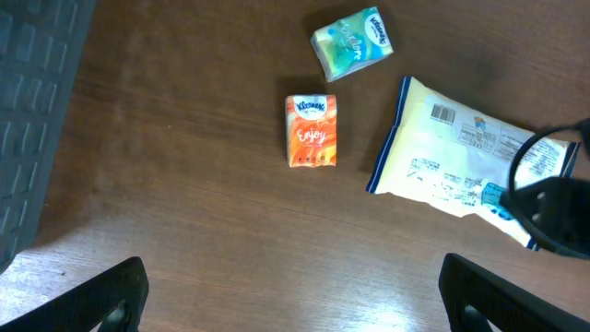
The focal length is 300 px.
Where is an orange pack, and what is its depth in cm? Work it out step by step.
Location: (310, 109)
Edges: (311, 95), (311, 166)
Span in the image = 166 - 95 = 71 px
True span ~ 7.3 cm
Depth = focal length * true span / span in the image = 300 * 7.3 / 71 = 30.8 cm
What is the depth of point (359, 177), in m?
0.35
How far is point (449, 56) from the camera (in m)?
0.35
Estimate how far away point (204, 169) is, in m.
0.33
